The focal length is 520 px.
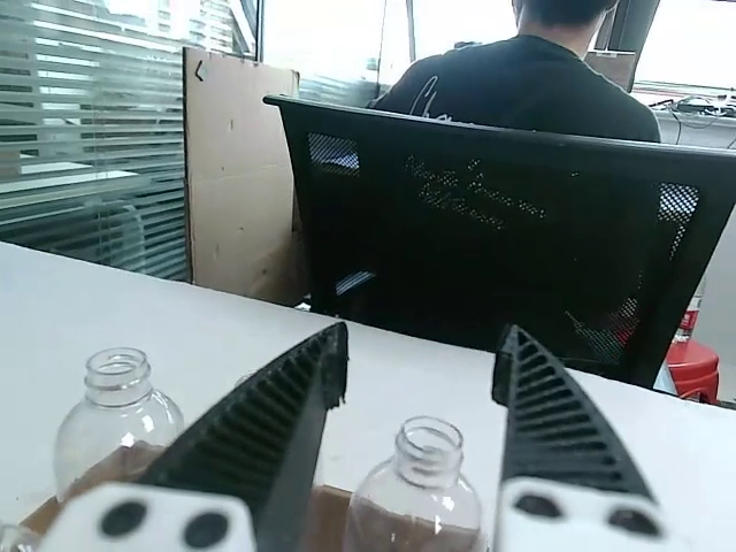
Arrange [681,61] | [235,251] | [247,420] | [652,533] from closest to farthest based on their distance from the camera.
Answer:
[652,533], [247,420], [235,251], [681,61]

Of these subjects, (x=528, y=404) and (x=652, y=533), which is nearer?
(x=652, y=533)

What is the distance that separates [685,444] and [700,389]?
3.679 ft

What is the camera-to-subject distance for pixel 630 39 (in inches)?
70.78

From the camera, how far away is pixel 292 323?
0.502 metres

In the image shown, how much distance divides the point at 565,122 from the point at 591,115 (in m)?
0.033

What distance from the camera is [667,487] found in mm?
321

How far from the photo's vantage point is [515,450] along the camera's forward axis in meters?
0.089

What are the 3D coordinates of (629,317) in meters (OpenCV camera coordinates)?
(0.303, 0.050, 0.626)

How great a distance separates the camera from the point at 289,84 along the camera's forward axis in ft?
4.302

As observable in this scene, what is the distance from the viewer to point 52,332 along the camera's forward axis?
1.406 ft

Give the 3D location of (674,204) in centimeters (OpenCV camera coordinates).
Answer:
(30.2, -7.4, 52.9)

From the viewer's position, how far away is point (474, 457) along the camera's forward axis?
1.087 ft

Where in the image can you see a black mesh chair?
(507, 231)

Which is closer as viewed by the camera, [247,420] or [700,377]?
[247,420]

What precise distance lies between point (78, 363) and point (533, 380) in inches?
15.03

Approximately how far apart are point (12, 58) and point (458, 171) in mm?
756

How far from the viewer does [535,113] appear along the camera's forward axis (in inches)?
25.13
